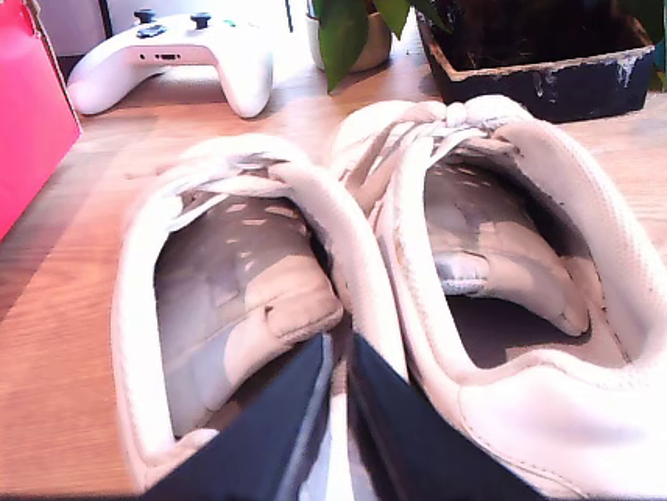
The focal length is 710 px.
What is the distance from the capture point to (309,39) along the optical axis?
54.6cm

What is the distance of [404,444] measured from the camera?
91mm

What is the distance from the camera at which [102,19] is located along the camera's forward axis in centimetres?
56.4

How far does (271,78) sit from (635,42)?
238 millimetres

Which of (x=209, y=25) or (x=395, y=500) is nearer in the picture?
(x=395, y=500)

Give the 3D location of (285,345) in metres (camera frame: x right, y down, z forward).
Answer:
(-0.015, 0.031, 0.232)

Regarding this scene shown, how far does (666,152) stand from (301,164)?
254 mm

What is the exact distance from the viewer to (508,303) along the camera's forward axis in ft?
1.000

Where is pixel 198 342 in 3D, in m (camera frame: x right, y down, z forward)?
(-0.045, 0.030, 0.238)

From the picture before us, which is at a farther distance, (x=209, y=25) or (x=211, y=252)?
(x=209, y=25)

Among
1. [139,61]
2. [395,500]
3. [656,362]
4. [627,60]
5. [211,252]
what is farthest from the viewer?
[139,61]

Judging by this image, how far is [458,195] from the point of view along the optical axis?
0.859 feet

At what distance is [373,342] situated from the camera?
201mm

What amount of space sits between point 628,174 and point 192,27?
323 mm

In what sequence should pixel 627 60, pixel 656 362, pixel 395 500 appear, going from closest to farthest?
pixel 395 500 → pixel 656 362 → pixel 627 60

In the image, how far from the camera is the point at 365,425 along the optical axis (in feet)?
0.339

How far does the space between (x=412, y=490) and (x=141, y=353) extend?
139 millimetres

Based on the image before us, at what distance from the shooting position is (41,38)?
0.392 m

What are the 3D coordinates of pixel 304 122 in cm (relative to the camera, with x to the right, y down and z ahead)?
(-2.0, -8.7, 47.5)

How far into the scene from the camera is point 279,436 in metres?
0.093

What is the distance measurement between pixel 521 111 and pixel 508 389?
0.118 meters

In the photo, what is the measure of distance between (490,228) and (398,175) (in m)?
0.046

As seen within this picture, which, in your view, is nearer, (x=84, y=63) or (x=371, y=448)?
(x=371, y=448)
